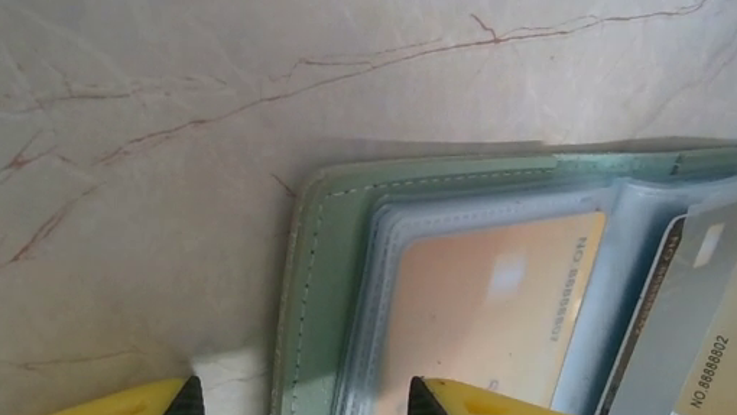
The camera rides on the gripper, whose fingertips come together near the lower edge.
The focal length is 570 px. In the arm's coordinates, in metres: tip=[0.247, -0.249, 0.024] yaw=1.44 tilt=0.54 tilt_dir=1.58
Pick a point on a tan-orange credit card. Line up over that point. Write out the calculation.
Tan-orange credit card: pixel (487, 300)
Spot straight below the gripper: (298, 398)
Error right in the image: about 0.037 m
Error up in the image: about 0.010 m
Image right, in the arm's axes = (cos(yaw), sin(yaw)) = (cos(1.44), sin(1.44)) = (0.130, 0.991)
Image up, in the arm's axes = (-sin(yaw), cos(yaw)) = (-0.991, 0.130)
Move = error right * image right + error up * image up = 0.037 * (0.130, 0.991) + 0.010 * (-0.991, 0.130) = (-0.005, 0.038) m
New position = tip + move = (0.247, -0.249) + (-0.005, 0.038) = (0.242, -0.211) m
Length of the move = sqrt((-0.005)^2 + 0.038^2) = 0.038 m
Lined up already (within 0.02 m)? 0.038 >= 0.02, so no
